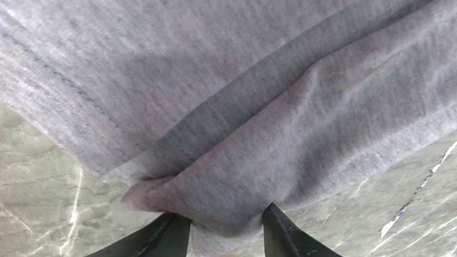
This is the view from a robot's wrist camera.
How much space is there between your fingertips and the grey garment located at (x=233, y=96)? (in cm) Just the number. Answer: 6.0
